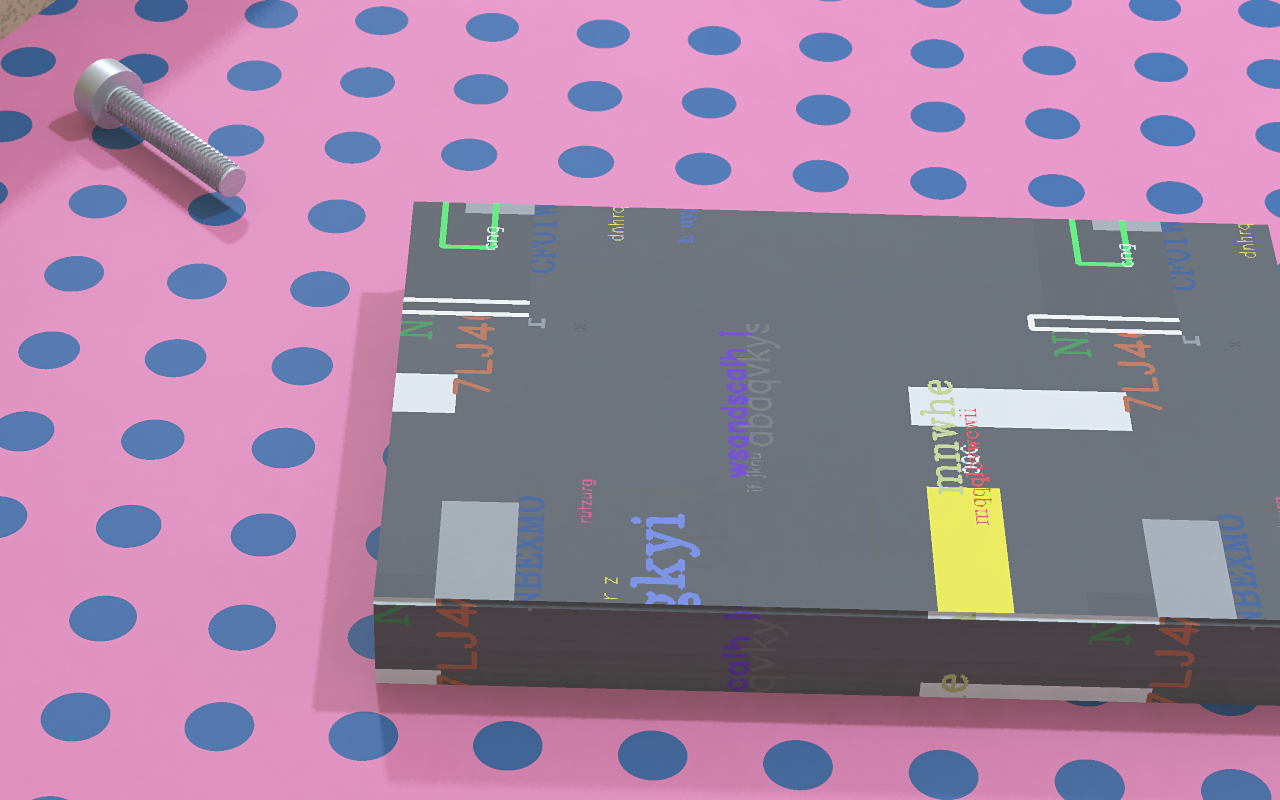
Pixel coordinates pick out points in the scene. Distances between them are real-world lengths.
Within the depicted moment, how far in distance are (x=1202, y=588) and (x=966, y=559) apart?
0.046m

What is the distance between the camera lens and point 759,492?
661 millimetres

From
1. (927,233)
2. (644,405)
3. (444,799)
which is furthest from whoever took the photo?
(927,233)

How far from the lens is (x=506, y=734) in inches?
25.09

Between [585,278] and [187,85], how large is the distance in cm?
14.3

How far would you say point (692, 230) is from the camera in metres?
0.729

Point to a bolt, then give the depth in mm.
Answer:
(127,106), 779 mm

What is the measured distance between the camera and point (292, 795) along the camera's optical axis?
24.54 inches

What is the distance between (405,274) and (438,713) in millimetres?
141

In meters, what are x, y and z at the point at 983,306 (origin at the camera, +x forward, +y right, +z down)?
(0.710, 0.073, -0.020)

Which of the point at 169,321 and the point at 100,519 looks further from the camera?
the point at 169,321

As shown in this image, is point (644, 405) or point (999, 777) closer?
point (999, 777)

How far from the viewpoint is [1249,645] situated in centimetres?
63.9

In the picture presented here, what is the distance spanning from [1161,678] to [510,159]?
0.729 ft

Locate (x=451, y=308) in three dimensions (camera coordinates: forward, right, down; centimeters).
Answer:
(70.4, -4.0, -1.9)

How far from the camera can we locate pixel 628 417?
678 millimetres

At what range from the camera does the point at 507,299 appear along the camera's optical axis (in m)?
0.707

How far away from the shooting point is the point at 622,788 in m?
0.627
